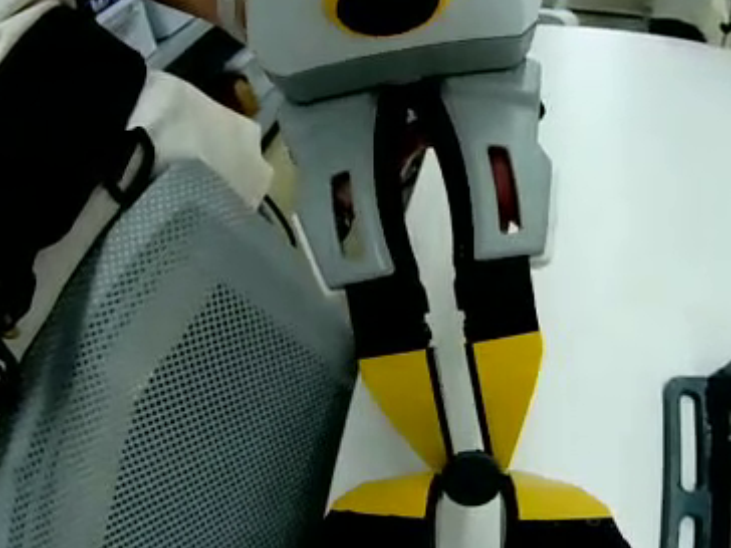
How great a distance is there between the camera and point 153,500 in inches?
7.43

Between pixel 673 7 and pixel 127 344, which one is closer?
pixel 127 344

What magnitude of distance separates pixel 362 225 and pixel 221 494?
0.188 metres

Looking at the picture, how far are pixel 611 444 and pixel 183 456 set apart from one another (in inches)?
9.23

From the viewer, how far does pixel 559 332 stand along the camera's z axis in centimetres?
23.7

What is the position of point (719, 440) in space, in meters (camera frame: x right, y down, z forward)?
(0.179, 0.091, 0.153)

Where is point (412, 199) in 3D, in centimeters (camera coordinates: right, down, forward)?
(3.7, -5.9, 33.6)

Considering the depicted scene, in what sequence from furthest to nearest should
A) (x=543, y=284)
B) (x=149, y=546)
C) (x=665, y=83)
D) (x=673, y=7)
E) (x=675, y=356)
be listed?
(x=673, y=7) > (x=665, y=83) > (x=543, y=284) > (x=675, y=356) > (x=149, y=546)

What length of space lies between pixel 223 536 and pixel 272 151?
65.55 inches

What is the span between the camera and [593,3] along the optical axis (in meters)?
2.112

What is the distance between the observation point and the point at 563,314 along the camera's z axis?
24.3 cm

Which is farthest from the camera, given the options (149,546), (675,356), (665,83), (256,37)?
(665,83)

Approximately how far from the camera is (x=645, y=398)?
0.196m

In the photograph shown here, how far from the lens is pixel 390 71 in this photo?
11.0 centimetres

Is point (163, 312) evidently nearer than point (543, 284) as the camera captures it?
Yes

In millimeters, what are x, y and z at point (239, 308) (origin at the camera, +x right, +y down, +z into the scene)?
(-73, 19, 239)

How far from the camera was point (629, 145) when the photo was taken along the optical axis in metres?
0.311

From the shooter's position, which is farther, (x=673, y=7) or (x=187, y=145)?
(x=673, y=7)

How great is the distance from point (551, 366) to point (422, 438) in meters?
0.138

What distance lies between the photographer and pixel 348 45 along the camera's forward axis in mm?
94

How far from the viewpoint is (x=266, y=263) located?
0.793ft

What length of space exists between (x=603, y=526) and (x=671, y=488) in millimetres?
154

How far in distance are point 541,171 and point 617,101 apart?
0.344 meters
